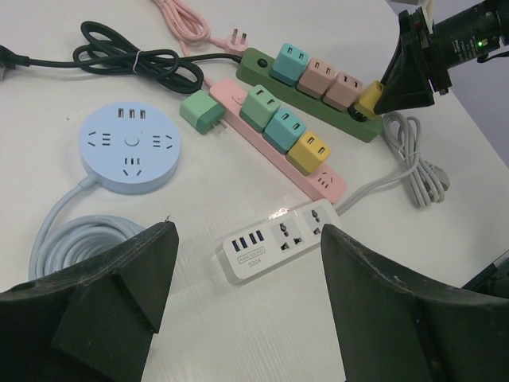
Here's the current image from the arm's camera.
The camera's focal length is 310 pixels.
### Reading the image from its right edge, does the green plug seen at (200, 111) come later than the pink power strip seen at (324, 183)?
yes

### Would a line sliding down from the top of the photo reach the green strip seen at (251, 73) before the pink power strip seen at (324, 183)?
yes

